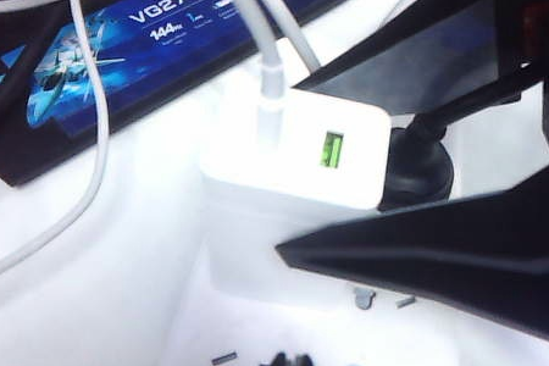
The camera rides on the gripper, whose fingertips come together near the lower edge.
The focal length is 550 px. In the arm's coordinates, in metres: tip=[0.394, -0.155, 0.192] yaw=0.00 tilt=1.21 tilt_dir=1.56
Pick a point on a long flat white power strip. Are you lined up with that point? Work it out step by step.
Long flat white power strip: pixel (312, 330)
Spot straight below the gripper: below the picture
Error right in the picture ≈ 0.001 m
Error up in the picture ≈ 0.043 m
Picture right, in the arm's axes = (cos(yaw), sin(yaw)) = (cos(0.00), sin(0.00)) = (1.000, 0.000)
Picture up, in the arm's axes = (-sin(yaw), cos(yaw)) = (0.000, 1.000)
Move = error right × picture right + error up × picture up = 0.001 × (1.000, 0.000) + 0.043 × (0.000, 1.000) = (0.001, 0.043) m
Target = tip + move = (0.394, -0.155) + (0.001, 0.043) = (0.395, -0.112) m
Length of the move = √(0.001² + 0.043²) = 0.043 m
Lined up (within 0.02 m)? 0.043 ≥ 0.02, so no
